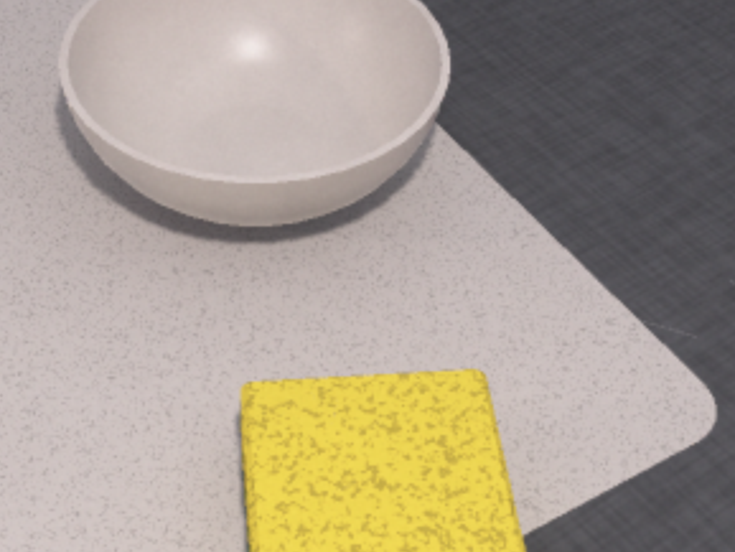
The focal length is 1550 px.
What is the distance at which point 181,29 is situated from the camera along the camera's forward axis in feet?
1.915

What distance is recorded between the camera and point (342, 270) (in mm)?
530

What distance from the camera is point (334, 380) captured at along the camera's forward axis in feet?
1.496

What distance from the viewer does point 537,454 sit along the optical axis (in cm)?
47.8

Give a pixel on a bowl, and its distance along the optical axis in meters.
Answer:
(255, 82), 0.591 meters

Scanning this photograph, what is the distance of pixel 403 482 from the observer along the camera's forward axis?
0.431 m

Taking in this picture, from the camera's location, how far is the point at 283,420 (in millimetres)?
444

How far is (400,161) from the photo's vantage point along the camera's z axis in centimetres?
51.5
